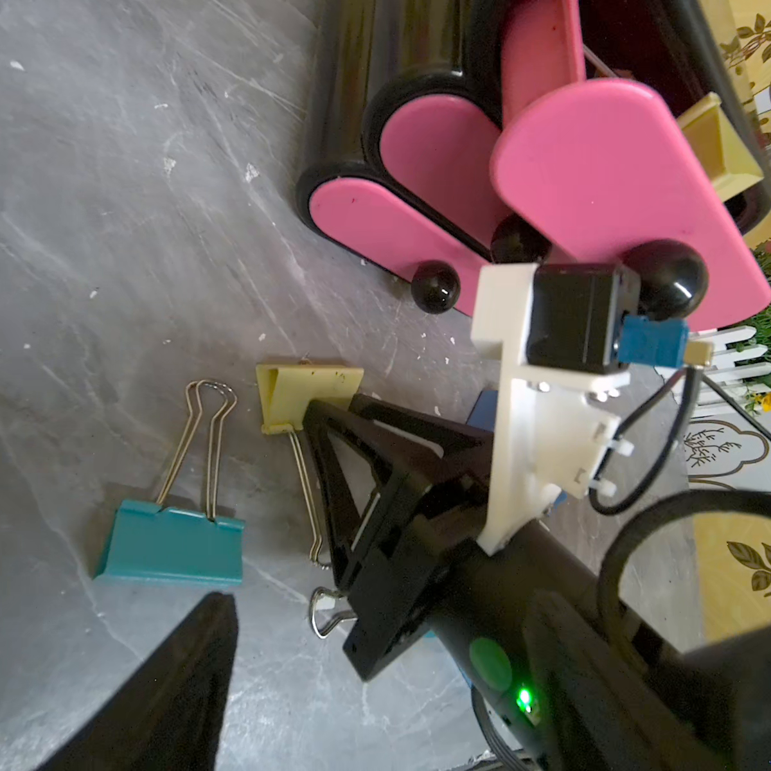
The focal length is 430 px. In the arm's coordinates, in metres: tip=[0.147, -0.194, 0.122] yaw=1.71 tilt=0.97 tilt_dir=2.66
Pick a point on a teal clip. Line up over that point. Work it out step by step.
Teal clip: at (171, 543)
Going straight down, the gripper lands at: (206, 566)
Gap right in the image ≈ -0.013 m
Gap up in the image ≈ 0.008 m
Image right, in the arm's axes = (cos(yaw), sin(yaw)) = (cos(1.71), sin(1.71)) = (-0.139, 0.990)
Image up, in the arm's axes = (-sin(yaw), cos(yaw)) = (-0.990, -0.139)
Move = gap right × image right + gap up × image up = -0.013 × (-0.139, 0.990) + 0.008 × (-0.990, -0.139) = (-0.006, -0.014) m
Target = tip + move = (0.147, -0.194) + (-0.006, -0.014) = (0.141, -0.208) m
Length of the move = √((-0.006)² + (-0.014)²) = 0.015 m
Already lined up (within 0.02 m)? 0.015 < 0.02, so yes
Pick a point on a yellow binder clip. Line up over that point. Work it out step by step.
Yellow binder clip: at (716, 146)
Going straight down, the gripper lands at: (206, 566)
Gap right in the image ≈ 0.097 m
Gap up in the image ≈ 0.129 m
Image right, in the arm's axes = (cos(yaw), sin(yaw)) = (cos(1.71), sin(1.71)) = (-0.139, 0.990)
Image up, in the arm's axes = (-sin(yaw), cos(yaw)) = (-0.990, -0.139)
Move = gap right × image right + gap up × image up = 0.097 × (-0.139, 0.990) + 0.129 × (-0.990, -0.139) = (-0.141, 0.078) m
Target = tip + move = (0.147, -0.194) + (-0.141, 0.078) = (0.006, -0.116) m
Length of the move = √((-0.141)² + 0.078²) = 0.161 m
Already lined up (within 0.02 m)? 0.161 ≥ 0.02, so no
